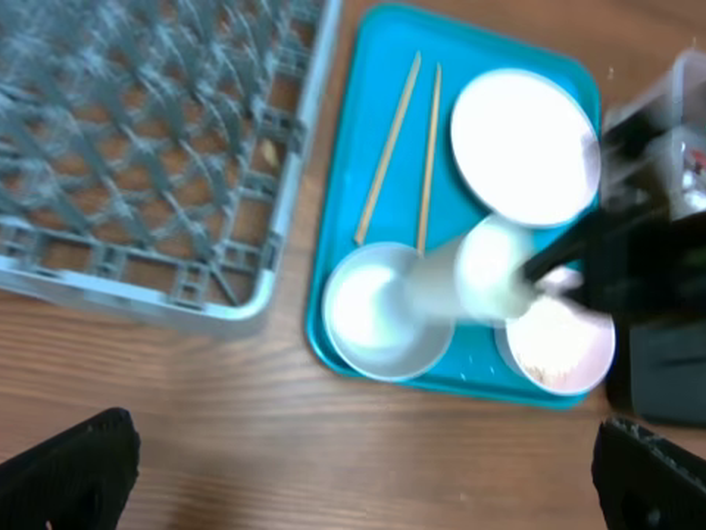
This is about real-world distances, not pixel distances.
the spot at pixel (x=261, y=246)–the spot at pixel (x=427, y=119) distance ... 23.3 centimetres
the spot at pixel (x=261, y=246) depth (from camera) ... 44.6 centimetres
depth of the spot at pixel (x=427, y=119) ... 52.5 centimetres
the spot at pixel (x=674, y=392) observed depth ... 51.4 centimetres
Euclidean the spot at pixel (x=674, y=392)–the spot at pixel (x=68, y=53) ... 70.4 centimetres
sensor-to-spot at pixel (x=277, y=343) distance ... 44.0 centimetres
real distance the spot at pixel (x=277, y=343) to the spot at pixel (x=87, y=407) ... 16.1 centimetres
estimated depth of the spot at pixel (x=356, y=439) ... 43.6 centimetres
